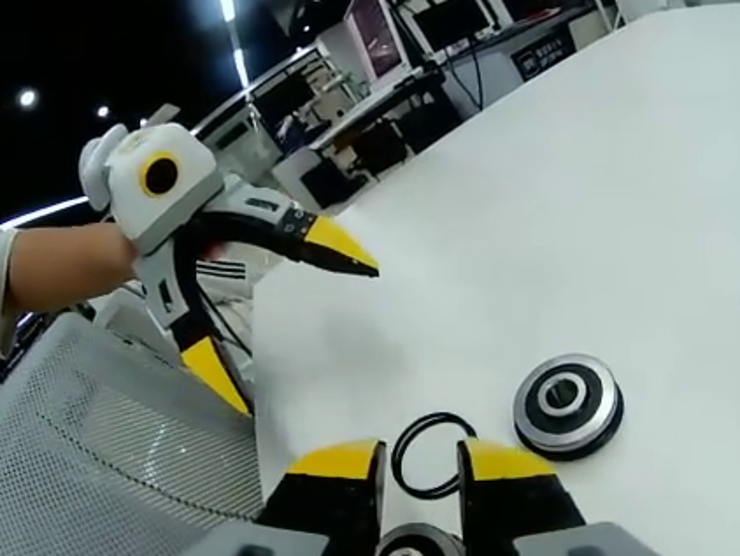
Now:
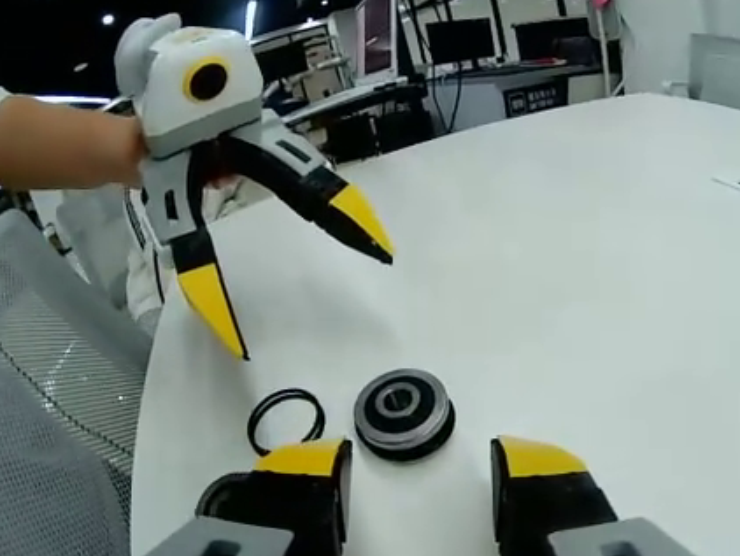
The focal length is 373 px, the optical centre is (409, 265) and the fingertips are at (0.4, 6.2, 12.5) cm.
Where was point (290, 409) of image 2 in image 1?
[436, 436]
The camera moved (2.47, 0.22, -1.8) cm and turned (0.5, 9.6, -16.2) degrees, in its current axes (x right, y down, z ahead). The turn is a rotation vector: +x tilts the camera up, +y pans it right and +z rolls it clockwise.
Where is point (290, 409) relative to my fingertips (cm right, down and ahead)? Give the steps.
Match in image 1: (436, 436)
Lens distortion: too large to triangulate
Depth by eye: about 18.2 cm
Right of the camera: about -6.4 cm
Down from the camera: about 7.7 cm
From the fingertips = (right, down, depth) - fingertips = (-6.4, 7.7, 18.2) - (0.4, 6.2, 12.5) = (-6.8, 1.5, 5.7) cm
Would the fingertips close on that exact spot? no
